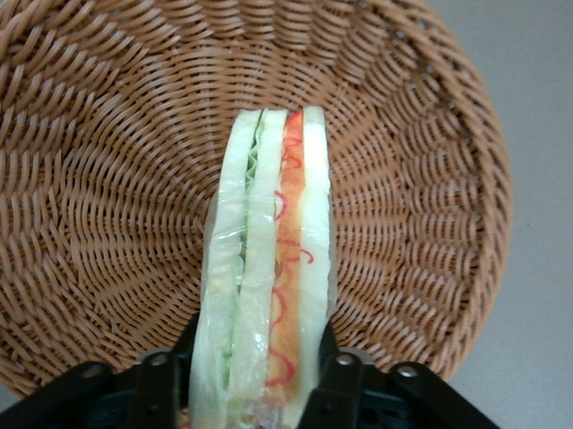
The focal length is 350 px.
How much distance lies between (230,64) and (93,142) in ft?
0.309

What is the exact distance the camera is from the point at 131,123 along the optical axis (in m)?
0.207

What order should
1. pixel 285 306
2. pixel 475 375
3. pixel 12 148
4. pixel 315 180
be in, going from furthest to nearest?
pixel 475 375, pixel 12 148, pixel 315 180, pixel 285 306

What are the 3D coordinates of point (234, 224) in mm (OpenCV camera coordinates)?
(-22, 2, 142)

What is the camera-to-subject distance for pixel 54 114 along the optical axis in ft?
0.626

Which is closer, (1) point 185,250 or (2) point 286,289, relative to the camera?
(2) point 286,289

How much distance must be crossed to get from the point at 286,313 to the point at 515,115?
21.2 centimetres

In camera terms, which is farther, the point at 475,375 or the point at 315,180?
the point at 475,375

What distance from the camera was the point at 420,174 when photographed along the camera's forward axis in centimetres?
20.9

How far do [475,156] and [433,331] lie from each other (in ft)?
0.333

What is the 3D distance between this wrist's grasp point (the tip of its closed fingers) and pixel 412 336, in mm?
102

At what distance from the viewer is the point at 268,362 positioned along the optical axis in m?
0.123

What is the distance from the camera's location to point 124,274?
22.2 cm

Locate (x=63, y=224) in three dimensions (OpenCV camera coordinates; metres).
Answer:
(-0.141, 0.004, 0.216)

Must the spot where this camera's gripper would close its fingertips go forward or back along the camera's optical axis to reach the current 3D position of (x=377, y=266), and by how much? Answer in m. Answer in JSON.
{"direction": "forward", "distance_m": 0.064}

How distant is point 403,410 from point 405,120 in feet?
0.510

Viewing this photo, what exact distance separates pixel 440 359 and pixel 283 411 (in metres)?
0.114

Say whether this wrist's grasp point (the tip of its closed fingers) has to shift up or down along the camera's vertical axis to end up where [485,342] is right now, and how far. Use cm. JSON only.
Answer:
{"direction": "down", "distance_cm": 4.2}

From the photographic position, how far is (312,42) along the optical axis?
0.196 meters

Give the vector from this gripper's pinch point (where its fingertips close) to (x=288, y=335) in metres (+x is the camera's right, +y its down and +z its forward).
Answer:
(0.012, -0.009, -0.035)

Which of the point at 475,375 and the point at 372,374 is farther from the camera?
the point at 475,375

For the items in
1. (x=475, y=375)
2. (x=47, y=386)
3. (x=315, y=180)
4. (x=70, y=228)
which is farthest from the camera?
(x=475, y=375)

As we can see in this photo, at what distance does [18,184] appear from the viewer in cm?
19.3

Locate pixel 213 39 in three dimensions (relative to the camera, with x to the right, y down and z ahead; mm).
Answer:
(-44, -104, 200)

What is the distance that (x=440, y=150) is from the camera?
191 mm

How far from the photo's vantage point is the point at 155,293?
0.227 metres

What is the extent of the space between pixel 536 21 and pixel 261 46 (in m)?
0.177
